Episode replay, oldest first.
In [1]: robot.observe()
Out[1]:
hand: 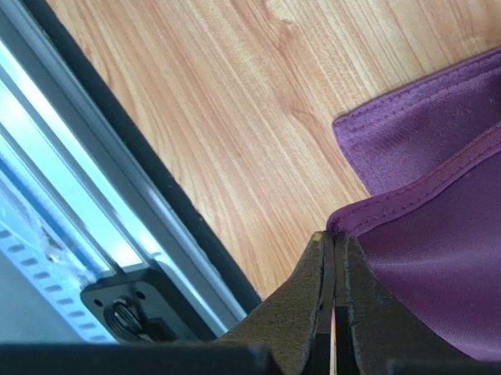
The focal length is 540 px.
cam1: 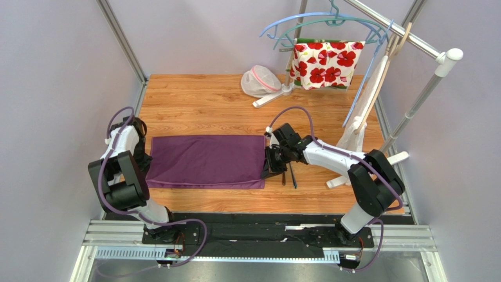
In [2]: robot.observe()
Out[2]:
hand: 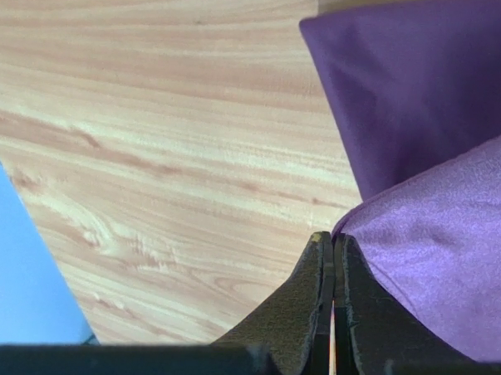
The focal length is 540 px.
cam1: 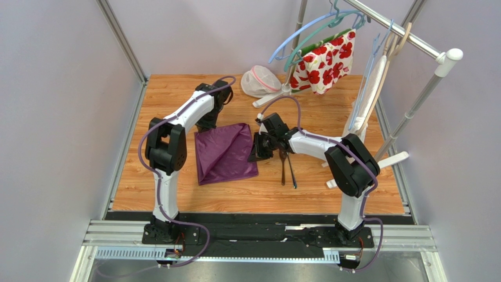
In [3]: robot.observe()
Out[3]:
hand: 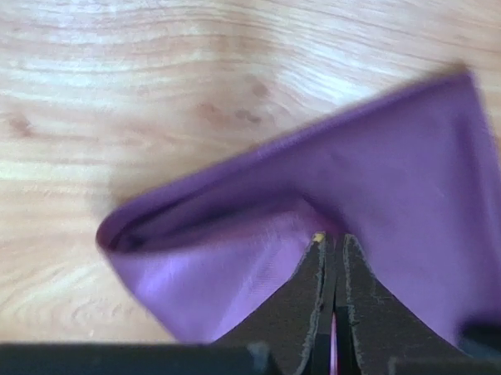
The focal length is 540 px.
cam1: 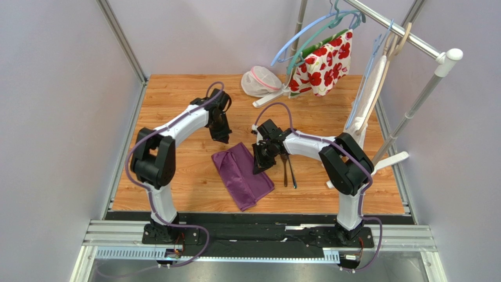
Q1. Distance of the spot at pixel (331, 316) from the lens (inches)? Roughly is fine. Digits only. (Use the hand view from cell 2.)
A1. 4

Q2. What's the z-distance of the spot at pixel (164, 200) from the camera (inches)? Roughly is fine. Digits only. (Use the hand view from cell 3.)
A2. 8

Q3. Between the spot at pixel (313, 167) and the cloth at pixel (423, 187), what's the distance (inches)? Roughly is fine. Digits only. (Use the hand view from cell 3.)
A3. 2

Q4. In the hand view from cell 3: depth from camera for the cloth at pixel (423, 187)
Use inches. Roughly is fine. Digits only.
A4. 9

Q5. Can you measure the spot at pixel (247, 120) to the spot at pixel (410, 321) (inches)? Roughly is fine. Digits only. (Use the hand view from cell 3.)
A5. 5

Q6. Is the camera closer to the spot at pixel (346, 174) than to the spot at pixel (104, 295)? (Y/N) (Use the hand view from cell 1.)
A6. Y

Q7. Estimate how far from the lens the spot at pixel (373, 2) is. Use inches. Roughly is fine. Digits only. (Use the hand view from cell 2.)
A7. 7

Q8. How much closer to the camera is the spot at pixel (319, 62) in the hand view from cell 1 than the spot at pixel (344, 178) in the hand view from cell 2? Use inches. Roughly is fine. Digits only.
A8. 2

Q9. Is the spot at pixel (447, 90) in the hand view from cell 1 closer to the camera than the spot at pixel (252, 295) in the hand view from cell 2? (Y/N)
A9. Y

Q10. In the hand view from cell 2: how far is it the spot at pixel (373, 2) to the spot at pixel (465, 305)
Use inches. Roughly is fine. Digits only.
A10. 5

